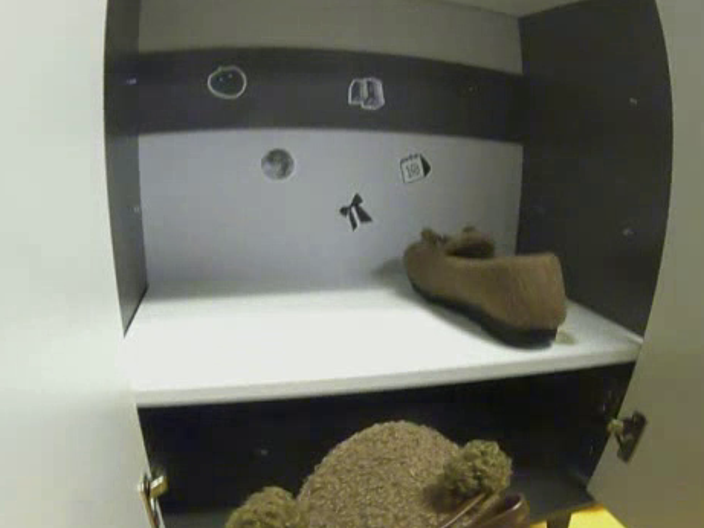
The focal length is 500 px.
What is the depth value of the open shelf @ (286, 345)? 15.6 in
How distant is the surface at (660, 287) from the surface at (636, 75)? 9.6 in
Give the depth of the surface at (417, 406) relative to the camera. 24.7 in
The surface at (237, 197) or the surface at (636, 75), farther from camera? The surface at (237, 197)
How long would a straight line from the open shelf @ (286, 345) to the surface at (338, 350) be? 1.7 in
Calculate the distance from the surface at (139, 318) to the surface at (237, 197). 8.0 in
